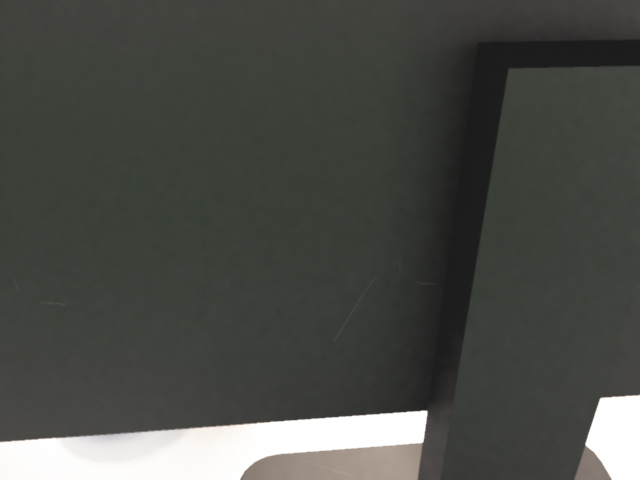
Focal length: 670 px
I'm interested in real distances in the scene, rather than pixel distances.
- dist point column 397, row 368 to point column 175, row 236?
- approx. 10.1 cm
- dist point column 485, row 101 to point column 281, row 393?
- approx. 13.5 cm
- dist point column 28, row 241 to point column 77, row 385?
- approx. 6.2 cm
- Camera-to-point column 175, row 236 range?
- approx. 21.6 cm
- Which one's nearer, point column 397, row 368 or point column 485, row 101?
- point column 485, row 101
